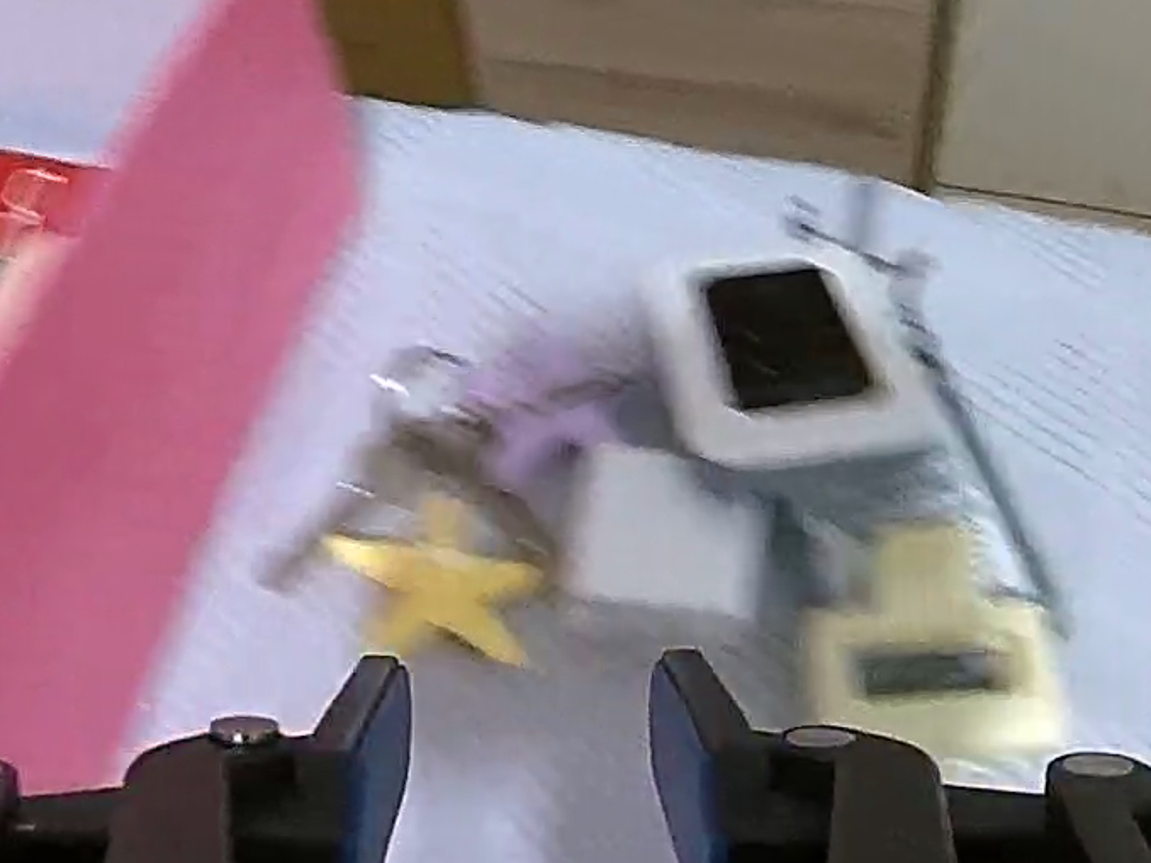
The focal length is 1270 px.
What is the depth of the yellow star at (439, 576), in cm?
30.6
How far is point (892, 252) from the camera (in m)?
0.361
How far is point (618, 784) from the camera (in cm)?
27.5
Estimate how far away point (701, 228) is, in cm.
37.4
